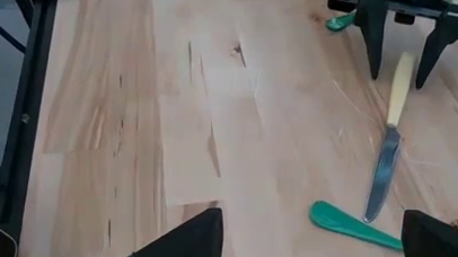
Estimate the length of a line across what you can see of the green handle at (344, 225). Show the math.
Real size ~ 7.3 cm
Edges: (311, 208), (395, 251)
Apparent size = sqrt((395 - 311)**2 + (251 - 208)**2) = 94 px
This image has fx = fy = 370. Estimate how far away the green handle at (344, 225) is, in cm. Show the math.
Depth = focal length * real size / apparent size = 370 * 7.3 / 94 = 28.7 cm
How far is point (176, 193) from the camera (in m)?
0.283
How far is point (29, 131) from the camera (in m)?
0.298
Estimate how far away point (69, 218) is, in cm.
25.9
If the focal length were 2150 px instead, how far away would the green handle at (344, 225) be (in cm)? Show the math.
Depth = focal length * real size / apparent size = 2150 * 7.3 / 94 = 167.0 cm
